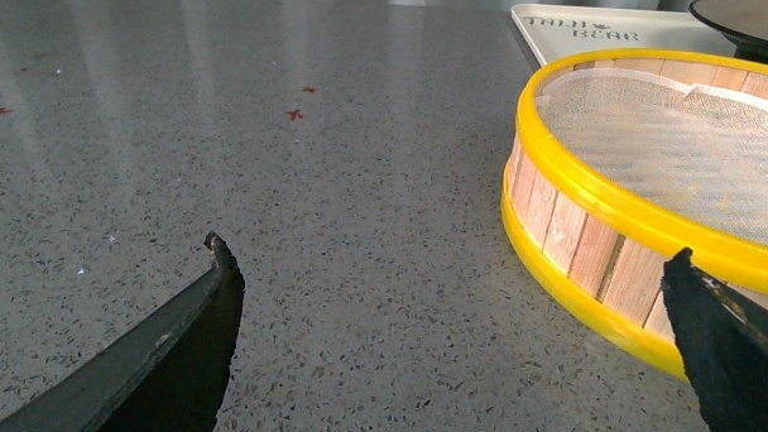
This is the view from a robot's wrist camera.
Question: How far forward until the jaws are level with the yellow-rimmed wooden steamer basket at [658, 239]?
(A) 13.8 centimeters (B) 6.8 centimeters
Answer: B

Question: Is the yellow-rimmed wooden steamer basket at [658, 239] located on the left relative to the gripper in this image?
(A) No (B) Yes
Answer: A

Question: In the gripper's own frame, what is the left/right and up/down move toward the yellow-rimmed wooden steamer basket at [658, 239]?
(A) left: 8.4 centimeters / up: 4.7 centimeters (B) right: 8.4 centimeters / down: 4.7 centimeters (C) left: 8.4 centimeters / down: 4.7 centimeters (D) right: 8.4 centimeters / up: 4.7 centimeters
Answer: B

